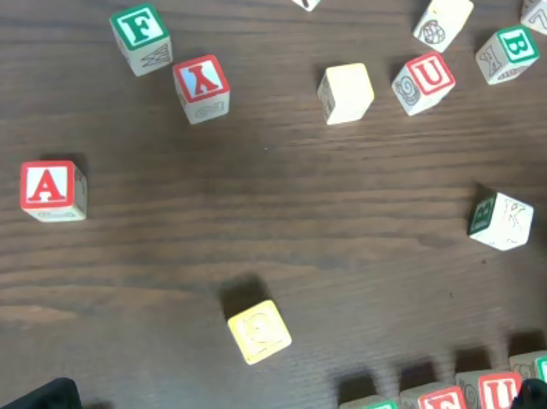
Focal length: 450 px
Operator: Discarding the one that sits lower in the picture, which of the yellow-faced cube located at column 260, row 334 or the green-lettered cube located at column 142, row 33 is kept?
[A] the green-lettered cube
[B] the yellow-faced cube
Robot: [A]
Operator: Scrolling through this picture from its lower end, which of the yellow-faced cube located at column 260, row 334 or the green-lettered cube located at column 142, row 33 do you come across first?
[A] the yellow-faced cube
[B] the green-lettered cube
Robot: [A]
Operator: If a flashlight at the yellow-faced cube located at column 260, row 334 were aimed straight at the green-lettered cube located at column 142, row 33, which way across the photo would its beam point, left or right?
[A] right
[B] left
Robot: [B]
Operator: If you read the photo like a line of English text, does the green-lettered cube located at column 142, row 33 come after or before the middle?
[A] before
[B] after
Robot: [A]
